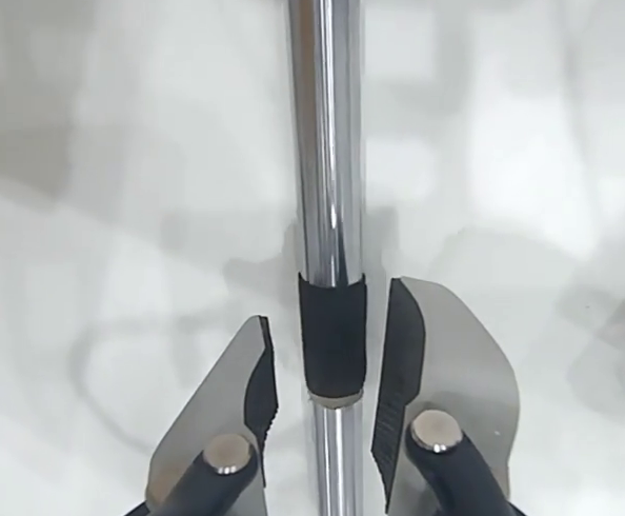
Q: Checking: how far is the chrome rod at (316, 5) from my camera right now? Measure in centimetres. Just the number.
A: 11
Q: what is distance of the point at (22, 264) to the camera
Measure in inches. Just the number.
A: 7
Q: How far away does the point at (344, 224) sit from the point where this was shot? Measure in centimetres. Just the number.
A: 13
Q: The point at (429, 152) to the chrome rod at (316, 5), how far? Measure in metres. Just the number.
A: 0.04
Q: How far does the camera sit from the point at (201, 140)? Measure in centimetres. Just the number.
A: 14
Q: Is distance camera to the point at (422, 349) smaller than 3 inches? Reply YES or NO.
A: NO
